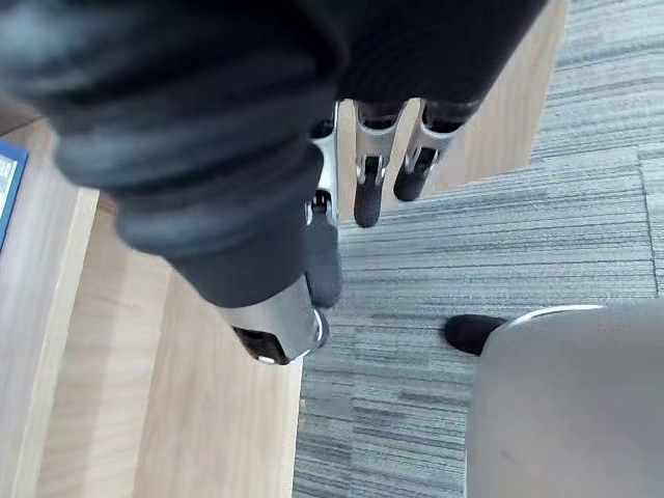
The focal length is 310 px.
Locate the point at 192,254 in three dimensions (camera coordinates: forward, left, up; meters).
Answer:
(0.070, 0.029, 0.002)

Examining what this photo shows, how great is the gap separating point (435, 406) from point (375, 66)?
59.3 cm

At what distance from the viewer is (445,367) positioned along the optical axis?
1.820ft

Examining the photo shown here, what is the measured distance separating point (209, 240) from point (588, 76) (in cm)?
79.9

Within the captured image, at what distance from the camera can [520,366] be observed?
0.547 feet

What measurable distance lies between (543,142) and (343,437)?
0.670m

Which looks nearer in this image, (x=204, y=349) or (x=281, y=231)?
(x=281, y=231)

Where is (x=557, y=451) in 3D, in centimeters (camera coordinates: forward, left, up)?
(13.5, -10.3, -8.3)

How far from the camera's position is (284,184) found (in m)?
0.066

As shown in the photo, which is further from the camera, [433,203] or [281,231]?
[433,203]

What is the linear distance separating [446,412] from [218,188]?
0.594m

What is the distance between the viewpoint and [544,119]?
0.585 m

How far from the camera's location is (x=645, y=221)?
0.485 meters

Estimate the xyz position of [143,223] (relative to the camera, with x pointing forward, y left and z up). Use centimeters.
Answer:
(6.5, 3.8, 0.8)

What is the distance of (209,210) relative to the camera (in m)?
0.064

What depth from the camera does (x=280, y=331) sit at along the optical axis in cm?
10.3

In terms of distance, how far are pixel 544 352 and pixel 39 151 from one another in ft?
1.660

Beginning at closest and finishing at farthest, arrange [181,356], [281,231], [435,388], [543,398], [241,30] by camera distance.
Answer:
[241,30] → [281,231] → [543,398] → [181,356] → [435,388]

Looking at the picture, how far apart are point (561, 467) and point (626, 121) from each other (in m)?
0.667

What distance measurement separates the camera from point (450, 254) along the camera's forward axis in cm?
59.8

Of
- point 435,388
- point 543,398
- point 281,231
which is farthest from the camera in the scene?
point 435,388

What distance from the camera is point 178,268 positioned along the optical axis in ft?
0.245

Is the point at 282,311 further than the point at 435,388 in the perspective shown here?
No
